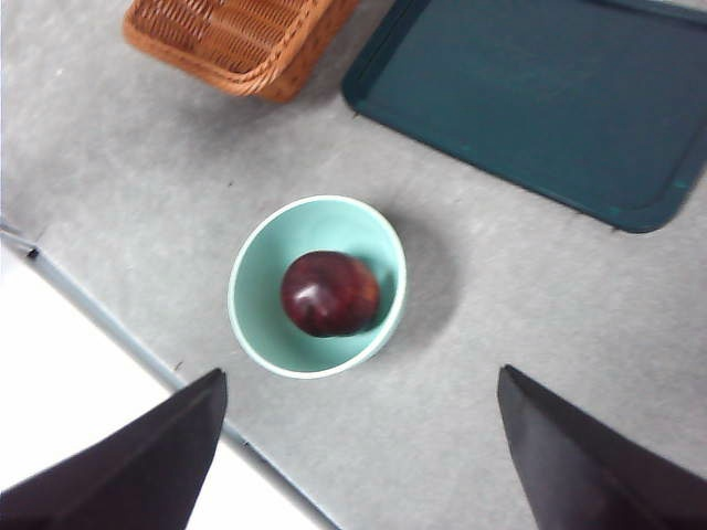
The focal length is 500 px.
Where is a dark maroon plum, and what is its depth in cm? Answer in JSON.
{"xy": [329, 293], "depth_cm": 30.4}
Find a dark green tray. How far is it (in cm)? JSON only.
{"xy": [570, 98], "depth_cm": 35.2}
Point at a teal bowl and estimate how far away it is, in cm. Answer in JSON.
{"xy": [325, 221], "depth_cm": 35.0}
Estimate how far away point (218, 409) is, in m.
0.12
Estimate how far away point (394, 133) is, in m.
0.39
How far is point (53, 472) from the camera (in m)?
0.08
